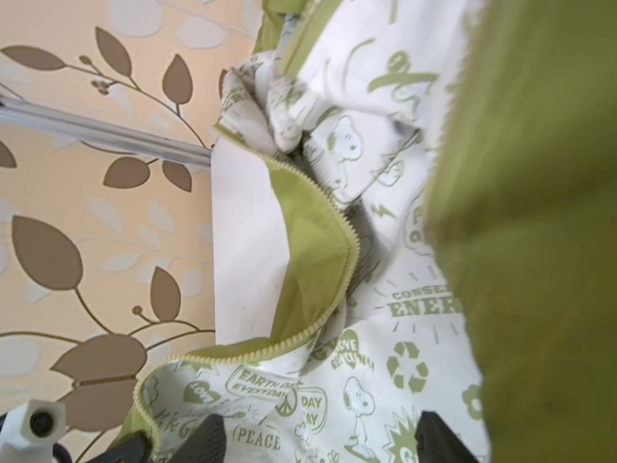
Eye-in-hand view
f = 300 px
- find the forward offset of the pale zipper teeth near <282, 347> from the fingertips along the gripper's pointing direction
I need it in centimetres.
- 8 centimetres or so.
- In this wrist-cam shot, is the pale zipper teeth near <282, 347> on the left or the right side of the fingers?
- Pretty sure it's left.
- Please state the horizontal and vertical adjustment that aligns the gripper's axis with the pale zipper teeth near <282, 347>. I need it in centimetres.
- It's 2 centimetres to the left and 4 centimetres down.
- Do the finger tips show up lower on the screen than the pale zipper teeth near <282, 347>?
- Yes.
